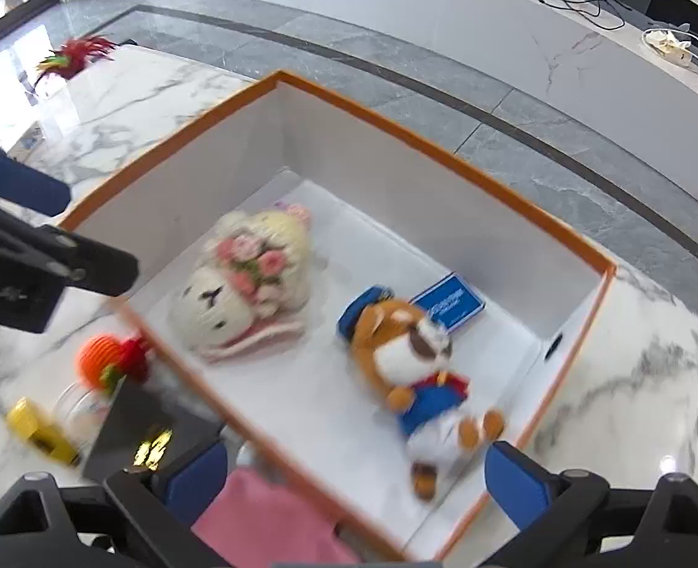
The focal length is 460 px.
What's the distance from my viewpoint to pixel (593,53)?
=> roughly 99.4 cm
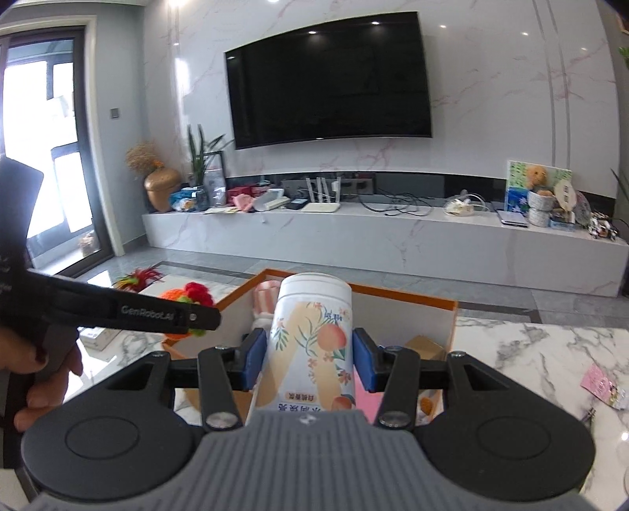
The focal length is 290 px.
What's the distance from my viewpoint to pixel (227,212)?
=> roughly 178.4 cm
